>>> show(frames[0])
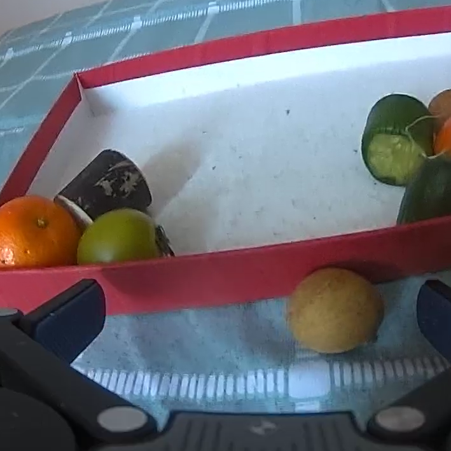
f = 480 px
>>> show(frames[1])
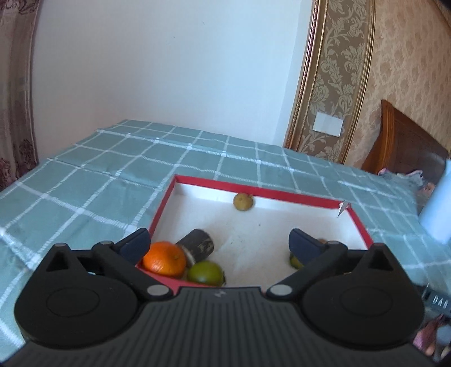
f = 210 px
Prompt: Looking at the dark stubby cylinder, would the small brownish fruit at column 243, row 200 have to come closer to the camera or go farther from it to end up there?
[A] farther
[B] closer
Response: [B]

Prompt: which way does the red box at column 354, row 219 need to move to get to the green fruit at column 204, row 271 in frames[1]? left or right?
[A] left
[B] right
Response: [A]

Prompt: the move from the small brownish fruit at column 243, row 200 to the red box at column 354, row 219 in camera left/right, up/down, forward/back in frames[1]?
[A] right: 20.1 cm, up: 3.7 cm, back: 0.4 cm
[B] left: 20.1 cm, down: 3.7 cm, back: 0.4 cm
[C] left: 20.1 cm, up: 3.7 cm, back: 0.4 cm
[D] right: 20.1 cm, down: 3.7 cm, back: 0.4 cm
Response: [D]

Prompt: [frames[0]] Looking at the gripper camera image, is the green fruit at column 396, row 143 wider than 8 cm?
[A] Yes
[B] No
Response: [B]

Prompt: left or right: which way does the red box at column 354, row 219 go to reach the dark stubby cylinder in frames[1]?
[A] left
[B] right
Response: [A]

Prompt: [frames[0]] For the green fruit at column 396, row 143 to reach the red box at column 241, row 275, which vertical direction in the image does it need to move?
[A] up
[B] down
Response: [B]

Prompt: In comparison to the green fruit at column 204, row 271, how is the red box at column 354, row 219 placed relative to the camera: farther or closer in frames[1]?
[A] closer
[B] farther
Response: [B]

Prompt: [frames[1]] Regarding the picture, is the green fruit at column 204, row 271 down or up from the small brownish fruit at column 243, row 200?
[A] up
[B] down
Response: [B]

